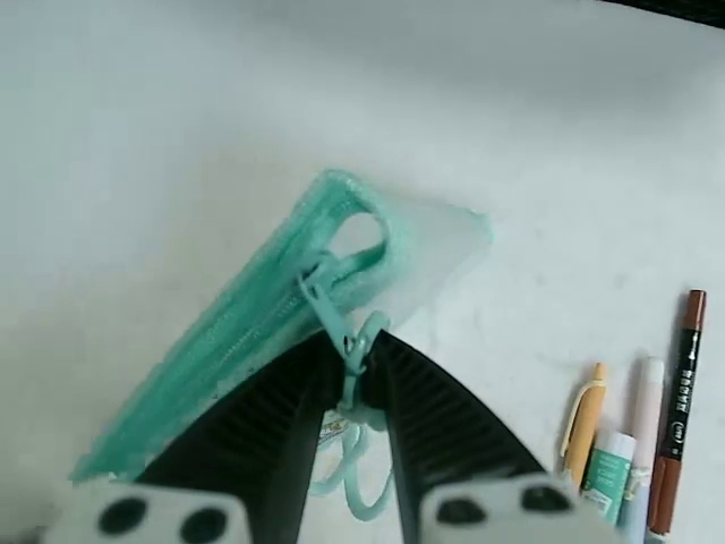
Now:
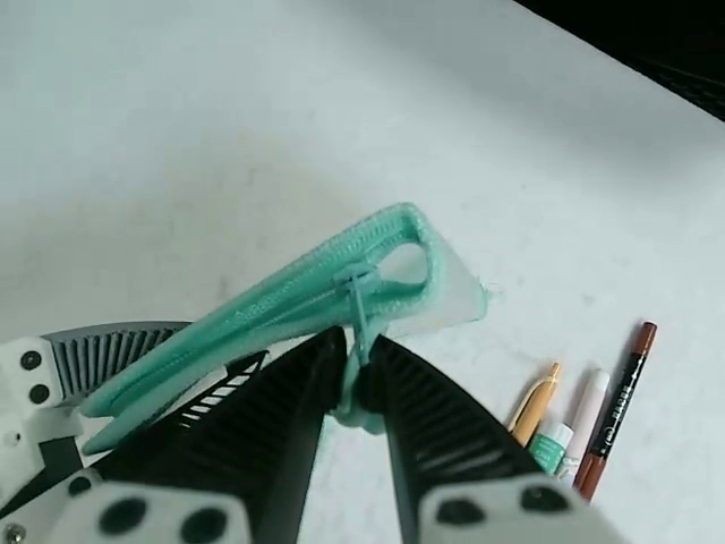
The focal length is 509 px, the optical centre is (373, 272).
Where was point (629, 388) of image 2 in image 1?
[689, 371]
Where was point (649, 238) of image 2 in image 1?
[677, 189]
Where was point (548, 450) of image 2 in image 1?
[612, 467]
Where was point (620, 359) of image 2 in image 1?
[672, 340]
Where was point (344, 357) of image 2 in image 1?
on the gripper
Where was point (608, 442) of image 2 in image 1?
[679, 440]
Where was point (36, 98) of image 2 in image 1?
out of view
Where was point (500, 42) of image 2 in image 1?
out of view
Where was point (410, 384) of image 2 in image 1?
on the gripper
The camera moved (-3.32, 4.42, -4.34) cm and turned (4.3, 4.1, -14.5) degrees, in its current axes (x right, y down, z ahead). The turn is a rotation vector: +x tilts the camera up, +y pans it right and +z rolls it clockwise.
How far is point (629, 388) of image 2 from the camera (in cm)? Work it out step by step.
In image 1: (689, 371)
Lens distortion: small
With the camera's turn undone = (689, 371) rotated by (-4.3, -4.1, 14.5) degrees = (609, 477)
Disparity in y = 477 − 388 = 89 px
Pixels from centre = 477 − 272 = 205 px
Depth = (focal length × move down − pixels from centre × move ahead) ÷ disparity = (509 × 4.42 − 205 × (-4.34)) ÷ 89 = (2249.78 − (-889.7)) ÷ 89 = 3139.48 ÷ 89 = 35.3 cm
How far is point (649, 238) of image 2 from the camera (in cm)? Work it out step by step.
In image 1: (677, 189)
Lens distortion: small
With the camera's turn undone = (677, 189) rotated by (-4.3, -4.1, 14.5) degrees = (635, 301)
Disparity in y = 301 − 238 = 63 px
Pixels from centre = 301 − 272 = 29 px
Depth = (focal length × move down − pixels from centre × move ahead) ÷ disparity = (509 × 4.42 − 29 × (-4.34)) ÷ 63 = (2249.78 − (-125.86)) ÷ 63 = 2375.64 ÷ 63 = 37.7 cm
